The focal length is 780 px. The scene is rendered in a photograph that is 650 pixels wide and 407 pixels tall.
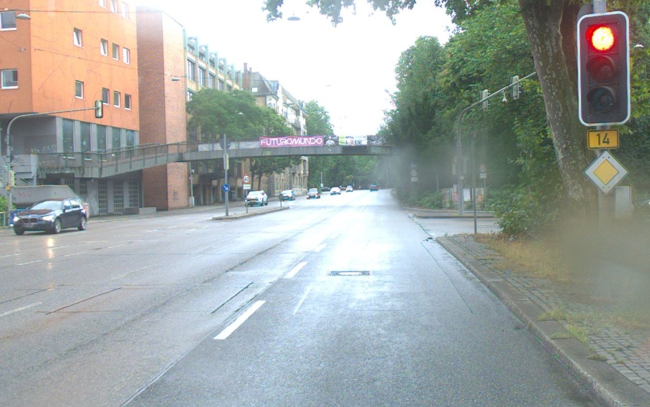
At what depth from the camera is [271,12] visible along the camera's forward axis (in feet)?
61.6

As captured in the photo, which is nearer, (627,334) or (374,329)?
(627,334)

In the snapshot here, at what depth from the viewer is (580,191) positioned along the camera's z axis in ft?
71.1

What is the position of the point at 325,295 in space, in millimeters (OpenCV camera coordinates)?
(7, 1292, 11590)

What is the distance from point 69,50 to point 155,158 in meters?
11.5

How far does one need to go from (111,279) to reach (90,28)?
55.2m

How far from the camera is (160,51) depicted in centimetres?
7883

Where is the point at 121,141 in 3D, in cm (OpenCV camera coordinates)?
(-1798, -526, 7029)

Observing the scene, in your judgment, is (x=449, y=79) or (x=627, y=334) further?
(x=449, y=79)

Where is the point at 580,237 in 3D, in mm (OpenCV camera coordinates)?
(6811, 859, 20272)

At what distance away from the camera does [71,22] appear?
62.2 metres

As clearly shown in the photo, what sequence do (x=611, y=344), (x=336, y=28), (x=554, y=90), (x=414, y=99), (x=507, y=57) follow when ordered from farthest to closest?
(x=414, y=99), (x=507, y=57), (x=336, y=28), (x=554, y=90), (x=611, y=344)

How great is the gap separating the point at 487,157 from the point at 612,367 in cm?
5515

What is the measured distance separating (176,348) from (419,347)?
2.39 meters

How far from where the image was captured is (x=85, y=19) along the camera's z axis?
211ft

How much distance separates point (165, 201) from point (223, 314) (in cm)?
7077

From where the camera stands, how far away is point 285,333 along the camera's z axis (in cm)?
845

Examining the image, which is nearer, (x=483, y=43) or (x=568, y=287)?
(x=568, y=287)

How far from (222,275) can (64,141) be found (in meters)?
49.7

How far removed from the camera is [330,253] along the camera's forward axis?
19.3 metres

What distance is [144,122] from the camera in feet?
259

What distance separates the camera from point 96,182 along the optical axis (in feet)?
215

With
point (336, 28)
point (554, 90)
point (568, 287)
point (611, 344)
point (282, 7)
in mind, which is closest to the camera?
point (611, 344)
